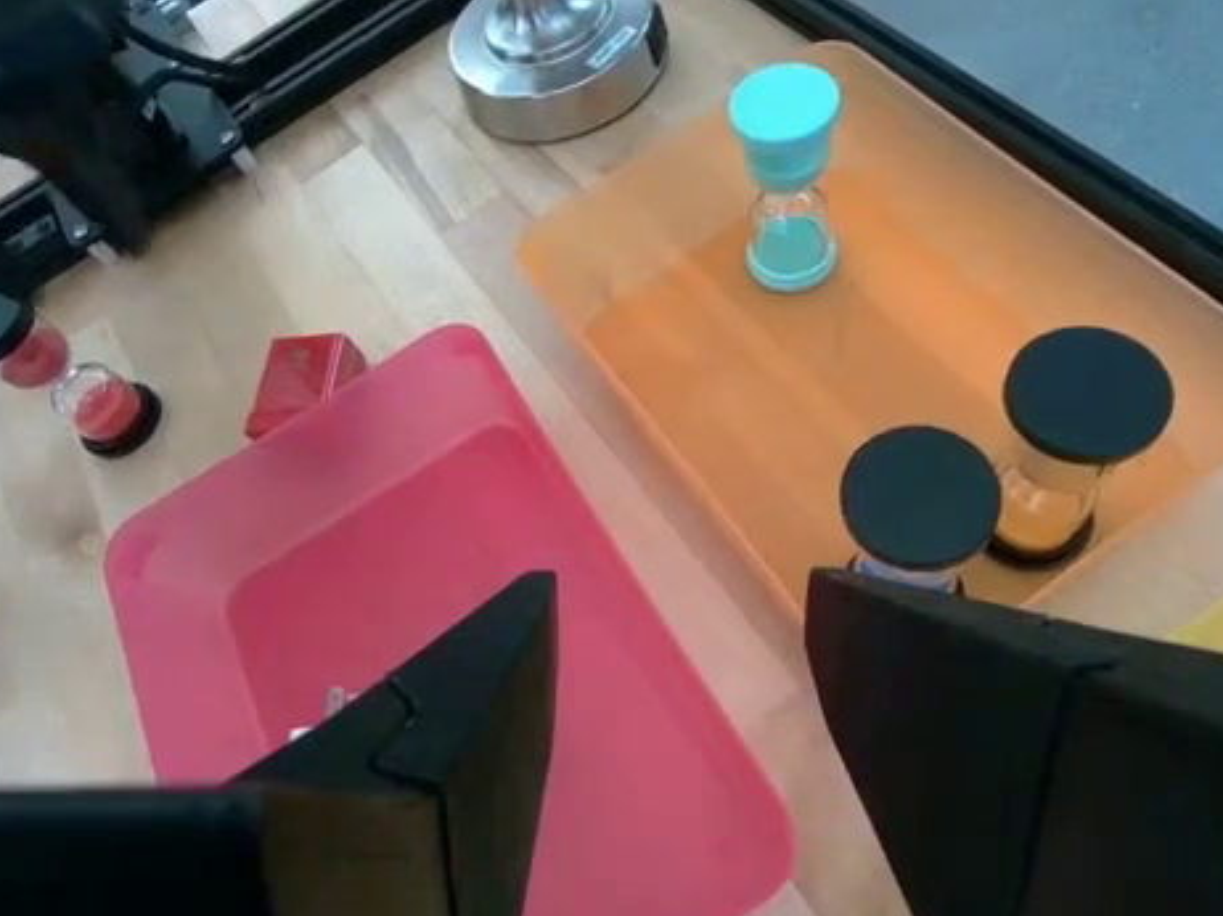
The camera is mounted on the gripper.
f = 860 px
| the teal cap measured width (cm) | 3.8 |
| the teal cap vs the red plug block farther | red plug block |
| camera range to the orange tray at pixel column 761, row 377 (cm) | 40.4 |
